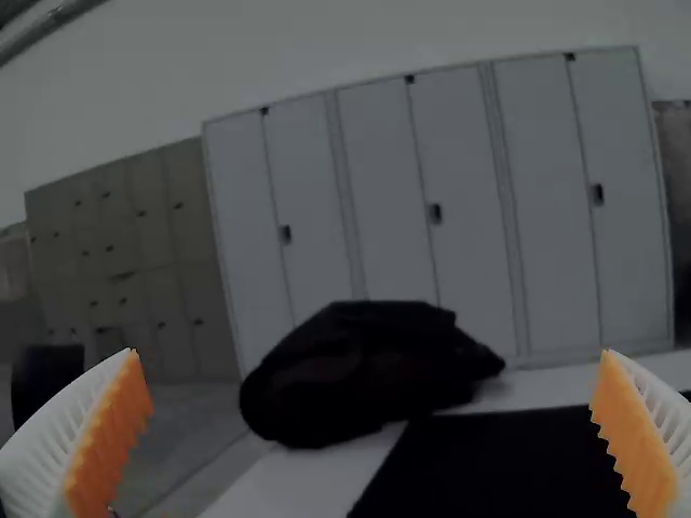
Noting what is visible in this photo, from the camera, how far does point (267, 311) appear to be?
155.04 inches

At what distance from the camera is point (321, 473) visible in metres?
0.80

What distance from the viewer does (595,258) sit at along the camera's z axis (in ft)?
10.77

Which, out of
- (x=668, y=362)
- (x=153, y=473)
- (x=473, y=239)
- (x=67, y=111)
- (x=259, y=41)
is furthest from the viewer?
(x=67, y=111)

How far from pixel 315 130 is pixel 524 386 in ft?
9.38

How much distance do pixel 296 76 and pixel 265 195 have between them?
0.87m

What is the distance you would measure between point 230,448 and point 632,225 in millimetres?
2581

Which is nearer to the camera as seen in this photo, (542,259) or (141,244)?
(542,259)

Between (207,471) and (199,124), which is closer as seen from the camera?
(207,471)

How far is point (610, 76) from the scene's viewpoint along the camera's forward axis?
3038mm

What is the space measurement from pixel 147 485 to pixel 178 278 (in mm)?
1852

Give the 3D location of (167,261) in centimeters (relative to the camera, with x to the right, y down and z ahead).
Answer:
(-150.4, -5.8, 406.2)

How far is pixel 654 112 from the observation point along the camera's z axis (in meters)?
3.44

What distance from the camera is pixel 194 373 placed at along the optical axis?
13.658 ft

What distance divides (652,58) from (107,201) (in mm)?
4087

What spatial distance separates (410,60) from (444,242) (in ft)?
4.00

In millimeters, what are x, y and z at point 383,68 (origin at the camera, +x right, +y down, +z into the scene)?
(46, -1322, 3725)

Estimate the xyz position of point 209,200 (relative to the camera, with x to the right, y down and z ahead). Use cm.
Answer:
(-113.2, -47.2, 388.8)

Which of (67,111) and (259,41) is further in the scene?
(67,111)

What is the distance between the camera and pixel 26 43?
4470mm

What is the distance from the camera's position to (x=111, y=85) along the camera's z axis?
13.927 ft

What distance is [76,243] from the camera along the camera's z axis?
14.070 feet

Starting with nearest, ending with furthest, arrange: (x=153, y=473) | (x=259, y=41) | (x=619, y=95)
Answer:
1. (x=153, y=473)
2. (x=619, y=95)
3. (x=259, y=41)
